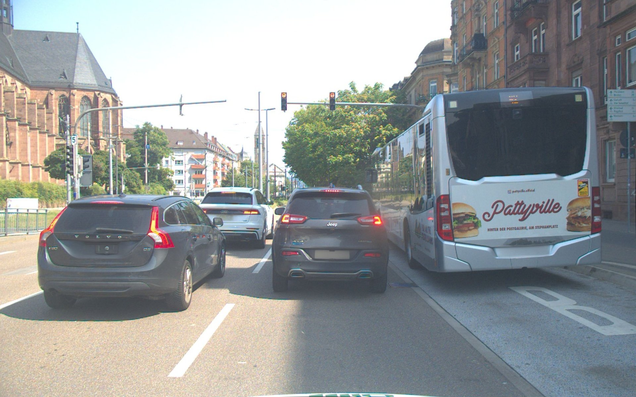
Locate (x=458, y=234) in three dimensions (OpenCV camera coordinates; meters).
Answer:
(2.06, 0.57, 8.12)

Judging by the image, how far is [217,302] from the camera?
24.7 feet

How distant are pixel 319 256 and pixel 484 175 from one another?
9.00ft

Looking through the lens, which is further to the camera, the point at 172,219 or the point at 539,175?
the point at 539,175

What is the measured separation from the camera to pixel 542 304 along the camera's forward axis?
7292 mm

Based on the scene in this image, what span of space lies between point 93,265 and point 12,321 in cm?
119

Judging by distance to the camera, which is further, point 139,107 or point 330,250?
point 139,107

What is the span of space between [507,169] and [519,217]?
2.34 feet

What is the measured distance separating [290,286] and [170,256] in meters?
2.46

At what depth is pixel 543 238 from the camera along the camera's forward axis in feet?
26.5

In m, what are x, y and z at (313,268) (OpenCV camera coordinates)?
(-0.14, 1.02, 7.77)

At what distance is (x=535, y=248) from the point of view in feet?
26.6

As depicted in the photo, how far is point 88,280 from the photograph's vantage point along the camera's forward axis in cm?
633

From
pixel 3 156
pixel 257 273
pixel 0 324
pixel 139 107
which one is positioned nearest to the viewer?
pixel 0 324

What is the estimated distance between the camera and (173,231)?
6722mm

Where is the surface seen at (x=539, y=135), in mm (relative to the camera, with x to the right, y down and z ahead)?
(3253, -863, 8034)

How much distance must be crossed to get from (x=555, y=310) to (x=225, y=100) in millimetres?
20364

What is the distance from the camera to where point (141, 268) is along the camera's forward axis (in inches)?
253

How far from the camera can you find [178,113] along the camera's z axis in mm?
24937

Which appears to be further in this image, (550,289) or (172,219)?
(550,289)

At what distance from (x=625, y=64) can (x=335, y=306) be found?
61.5 feet

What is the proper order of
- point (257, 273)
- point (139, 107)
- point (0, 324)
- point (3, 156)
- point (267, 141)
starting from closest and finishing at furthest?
point (0, 324) → point (257, 273) → point (139, 107) → point (267, 141) → point (3, 156)

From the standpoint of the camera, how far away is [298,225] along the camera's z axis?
25.7 ft
